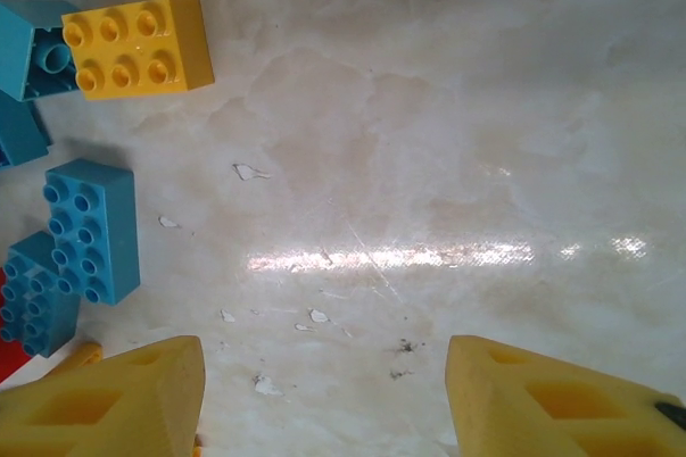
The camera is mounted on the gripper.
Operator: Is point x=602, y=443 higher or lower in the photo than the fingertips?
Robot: lower
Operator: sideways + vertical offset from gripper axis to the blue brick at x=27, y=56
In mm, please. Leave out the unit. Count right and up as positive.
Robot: [-106, 46]
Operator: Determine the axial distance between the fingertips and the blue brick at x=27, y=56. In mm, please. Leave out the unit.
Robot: 95
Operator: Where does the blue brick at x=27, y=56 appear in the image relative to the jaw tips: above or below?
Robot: above
